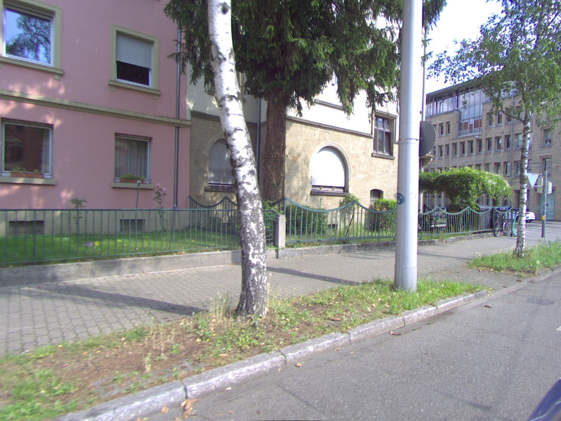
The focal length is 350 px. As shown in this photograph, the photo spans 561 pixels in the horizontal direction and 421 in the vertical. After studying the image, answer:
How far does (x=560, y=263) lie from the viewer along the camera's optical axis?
9.00 m

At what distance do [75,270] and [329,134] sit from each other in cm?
1115

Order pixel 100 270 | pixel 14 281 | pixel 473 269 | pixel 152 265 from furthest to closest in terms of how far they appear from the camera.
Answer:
pixel 473 269
pixel 152 265
pixel 100 270
pixel 14 281

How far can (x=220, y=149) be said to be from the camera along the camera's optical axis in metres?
14.1

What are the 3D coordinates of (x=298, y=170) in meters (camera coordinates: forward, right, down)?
(13.68, 0.70, -1.52)

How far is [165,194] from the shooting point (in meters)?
12.6

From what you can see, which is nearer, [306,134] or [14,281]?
[14,281]

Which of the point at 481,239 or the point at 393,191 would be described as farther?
the point at 393,191

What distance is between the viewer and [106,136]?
11.4 m

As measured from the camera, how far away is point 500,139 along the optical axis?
4448cm

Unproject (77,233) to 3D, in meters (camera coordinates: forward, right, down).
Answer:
(10.95, -6.24, 0.68)

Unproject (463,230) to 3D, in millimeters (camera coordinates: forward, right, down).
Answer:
(15472, 8249, 877)

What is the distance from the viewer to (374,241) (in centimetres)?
1165

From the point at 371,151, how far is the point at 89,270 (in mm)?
13298

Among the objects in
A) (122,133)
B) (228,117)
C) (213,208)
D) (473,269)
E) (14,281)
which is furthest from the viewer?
(213,208)

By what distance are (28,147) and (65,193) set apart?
524 centimetres

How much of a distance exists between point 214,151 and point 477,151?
4425 cm

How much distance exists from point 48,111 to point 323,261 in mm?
9114

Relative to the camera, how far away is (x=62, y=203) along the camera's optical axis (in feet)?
35.4

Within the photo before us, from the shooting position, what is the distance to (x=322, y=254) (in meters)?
9.07

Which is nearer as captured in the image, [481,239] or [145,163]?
[145,163]

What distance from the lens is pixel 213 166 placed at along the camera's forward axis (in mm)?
13924

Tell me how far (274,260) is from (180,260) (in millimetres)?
2241
